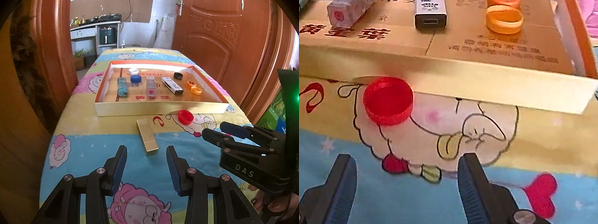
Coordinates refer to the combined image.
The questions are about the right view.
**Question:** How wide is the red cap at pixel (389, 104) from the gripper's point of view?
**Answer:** 3.2 centimeters

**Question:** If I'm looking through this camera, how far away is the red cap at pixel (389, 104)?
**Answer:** 18.1 centimeters

